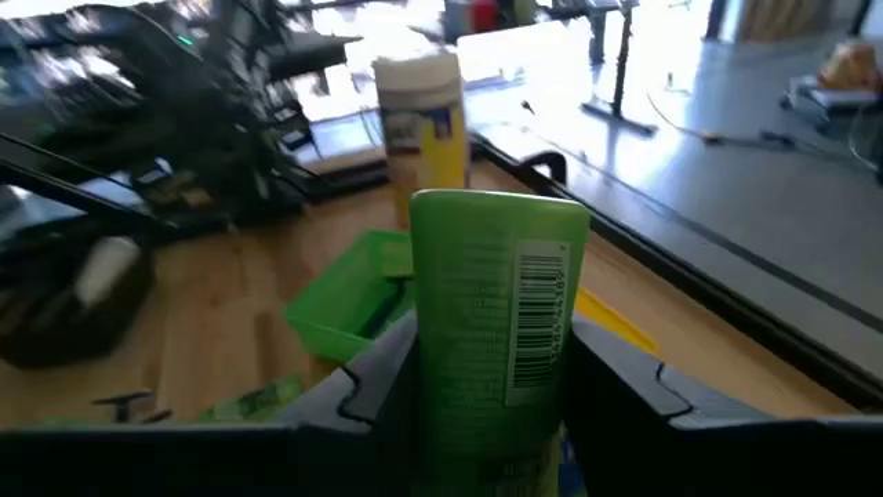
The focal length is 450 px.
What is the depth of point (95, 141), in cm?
82.5
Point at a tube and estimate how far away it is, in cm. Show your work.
Position in the image: (497, 311)
Edge pixels: (420, 343), (566, 343)
Size in the image = 566 - 420 = 146 px
Physical size ~ 2.8 cm
Distance from the camera = focal length * physical size / size in the image = 450 * 2.8 / 146 = 8.6 cm
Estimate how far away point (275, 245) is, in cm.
60.1
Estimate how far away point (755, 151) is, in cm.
270.0
